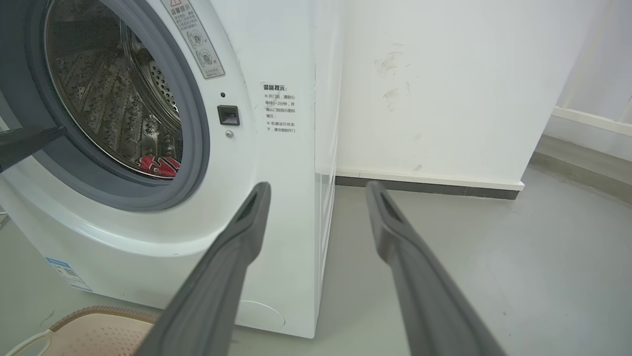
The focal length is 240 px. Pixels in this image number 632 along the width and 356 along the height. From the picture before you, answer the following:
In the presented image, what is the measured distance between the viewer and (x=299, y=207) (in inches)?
11.80

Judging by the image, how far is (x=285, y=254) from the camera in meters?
0.35

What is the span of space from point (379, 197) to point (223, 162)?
25.0cm

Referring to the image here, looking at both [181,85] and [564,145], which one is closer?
[181,85]

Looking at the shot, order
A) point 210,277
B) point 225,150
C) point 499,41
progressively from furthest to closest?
point 499,41 → point 225,150 → point 210,277

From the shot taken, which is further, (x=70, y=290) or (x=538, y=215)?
(x=538, y=215)

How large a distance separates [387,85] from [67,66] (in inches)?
29.80

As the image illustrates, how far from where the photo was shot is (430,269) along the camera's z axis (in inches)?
2.74

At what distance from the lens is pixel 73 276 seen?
1.703 ft

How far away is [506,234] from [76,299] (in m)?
1.22

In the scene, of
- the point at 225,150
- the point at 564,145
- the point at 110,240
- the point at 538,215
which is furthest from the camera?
the point at 564,145

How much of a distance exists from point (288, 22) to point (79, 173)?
422mm

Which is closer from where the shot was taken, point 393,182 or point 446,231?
point 446,231

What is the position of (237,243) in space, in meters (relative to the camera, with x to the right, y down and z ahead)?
(-0.025, 0.022, 0.079)

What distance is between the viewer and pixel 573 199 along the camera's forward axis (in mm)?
894

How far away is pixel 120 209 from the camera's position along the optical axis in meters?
0.39

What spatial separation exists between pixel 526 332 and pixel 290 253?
57.9 centimetres

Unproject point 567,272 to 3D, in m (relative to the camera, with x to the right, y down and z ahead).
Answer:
(0.697, 0.269, 0.631)

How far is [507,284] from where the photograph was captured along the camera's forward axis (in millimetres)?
611

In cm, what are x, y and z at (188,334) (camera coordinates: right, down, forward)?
(-2.9, 3.7, 5.4)

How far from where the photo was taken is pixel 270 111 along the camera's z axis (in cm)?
23.7

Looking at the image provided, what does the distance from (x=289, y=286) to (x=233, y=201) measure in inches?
6.76

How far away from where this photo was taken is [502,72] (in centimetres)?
69.3
